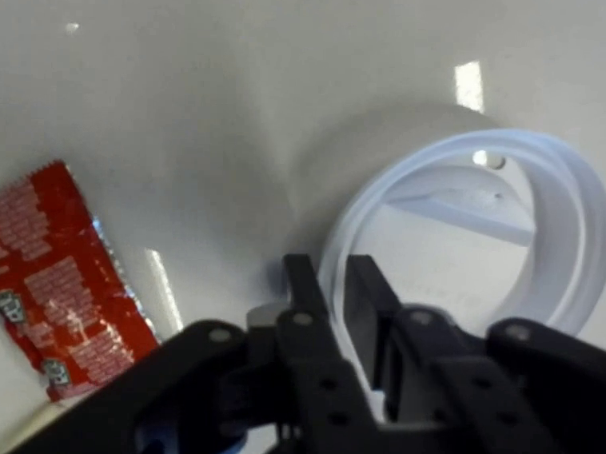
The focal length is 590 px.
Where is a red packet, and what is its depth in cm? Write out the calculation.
Location: (55, 280)
Edge pixels: (1, 315), (111, 253)
Size in the image = sqrt((111 - 1)**2 + (315 - 253)**2) = 126 px
Actual size ~ 3.2 cm
Distance from the camera = focal length * actual size / size in the image = 590 * 3.2 / 126 = 15.0 cm
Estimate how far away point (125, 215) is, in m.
0.16
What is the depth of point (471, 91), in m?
0.17
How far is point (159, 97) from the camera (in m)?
0.15
